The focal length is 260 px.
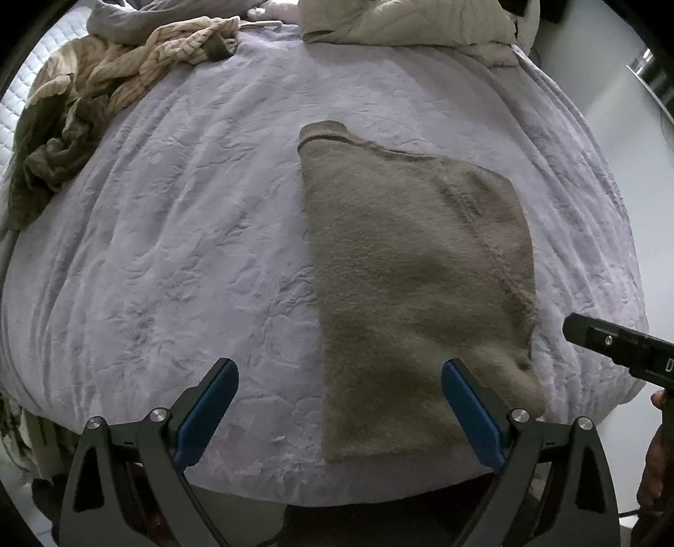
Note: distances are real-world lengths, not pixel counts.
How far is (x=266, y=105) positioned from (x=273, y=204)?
175 millimetres

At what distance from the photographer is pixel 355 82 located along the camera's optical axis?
296 millimetres

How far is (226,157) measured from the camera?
26.3 centimetres

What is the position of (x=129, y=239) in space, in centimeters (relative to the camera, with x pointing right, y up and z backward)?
(-25.0, 5.5, -23.0)

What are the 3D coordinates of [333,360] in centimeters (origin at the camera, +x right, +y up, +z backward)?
(-0.4, -5.3, -17.7)

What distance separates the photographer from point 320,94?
0.290 meters

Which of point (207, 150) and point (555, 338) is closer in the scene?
point (555, 338)

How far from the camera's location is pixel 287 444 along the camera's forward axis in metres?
0.184

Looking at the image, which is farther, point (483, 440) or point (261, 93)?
point (261, 93)

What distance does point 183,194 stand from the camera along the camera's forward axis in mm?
249

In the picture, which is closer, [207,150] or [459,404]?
[459,404]

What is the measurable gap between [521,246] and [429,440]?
0.194 m

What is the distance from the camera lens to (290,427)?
0.614ft

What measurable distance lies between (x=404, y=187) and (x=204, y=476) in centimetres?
33.4

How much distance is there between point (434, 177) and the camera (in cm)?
22.9

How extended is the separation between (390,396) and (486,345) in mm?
91

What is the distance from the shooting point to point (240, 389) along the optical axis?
0.192 metres

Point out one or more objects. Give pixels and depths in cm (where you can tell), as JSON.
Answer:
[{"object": "lavender bed cover", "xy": [177, 235], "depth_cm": 23.4}, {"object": "beige quilt", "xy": [404, 21]}, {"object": "taupe fuzzy garment", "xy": [416, 269], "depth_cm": 18.9}]
